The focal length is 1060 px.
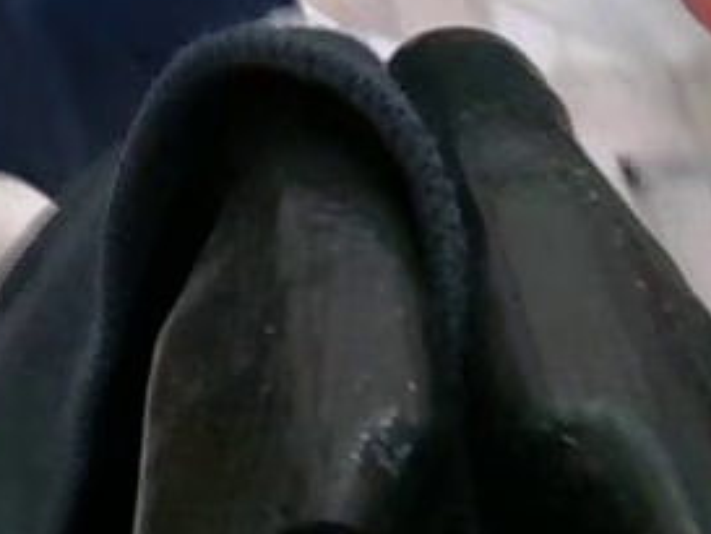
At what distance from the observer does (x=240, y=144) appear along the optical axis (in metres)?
0.072

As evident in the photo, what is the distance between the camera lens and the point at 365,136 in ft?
0.234

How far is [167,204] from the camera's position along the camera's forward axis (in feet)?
0.247

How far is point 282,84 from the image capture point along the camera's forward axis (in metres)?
0.072

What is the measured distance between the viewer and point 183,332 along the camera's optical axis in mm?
64

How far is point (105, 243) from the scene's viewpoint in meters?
0.078

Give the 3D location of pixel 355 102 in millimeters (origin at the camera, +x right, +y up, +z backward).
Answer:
(0, 11, -71)

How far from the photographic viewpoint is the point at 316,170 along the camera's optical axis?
2.70 inches

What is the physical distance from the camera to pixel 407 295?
2.44 inches

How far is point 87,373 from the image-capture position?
0.260 ft
